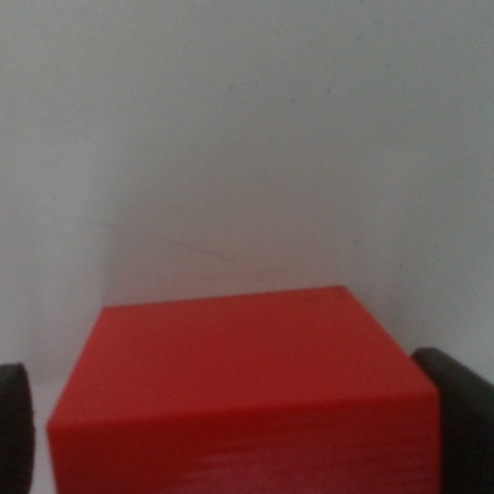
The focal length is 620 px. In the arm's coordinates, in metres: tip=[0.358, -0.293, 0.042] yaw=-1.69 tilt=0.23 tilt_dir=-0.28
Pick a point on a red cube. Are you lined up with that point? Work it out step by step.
Red cube: at (238, 391)
Spot straight below the gripper: (230, 399)
Gap right in the picture: about -0.001 m
Gap up in the picture: about 0.013 m
Picture right, in the arm's axes = (cos(yaw), sin(yaw)) = (cos(-1.69), sin(-1.69)) = (-0.119, -0.993)
Picture up, in the arm's axes = (-sin(yaw), cos(yaw)) = (0.993, -0.119)
Move = gap right * picture right + gap up * picture up = -0.001 * (-0.119, -0.993) + 0.013 * (0.993, -0.119) = (0.013, -0.001) m
New position = tip + move = (0.358, -0.293) + (0.013, -0.001) = (0.371, -0.294) m
Distance to move = sqrt(0.013^2 + (-0.001)^2) = 0.013 m
Lined up (within 0.02 m)? 0.013 < 0.02, so yes
